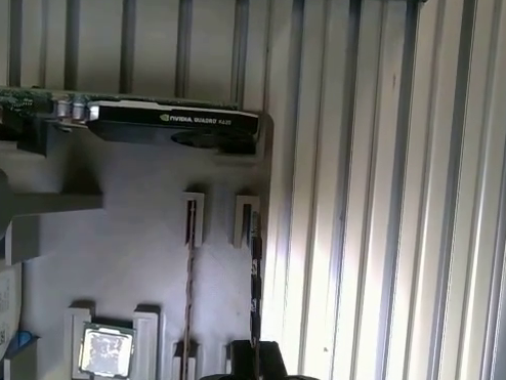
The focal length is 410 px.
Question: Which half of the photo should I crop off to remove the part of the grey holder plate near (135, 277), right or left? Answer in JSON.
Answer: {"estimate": "left"}

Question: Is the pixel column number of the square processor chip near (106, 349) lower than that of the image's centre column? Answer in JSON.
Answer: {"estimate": "yes"}

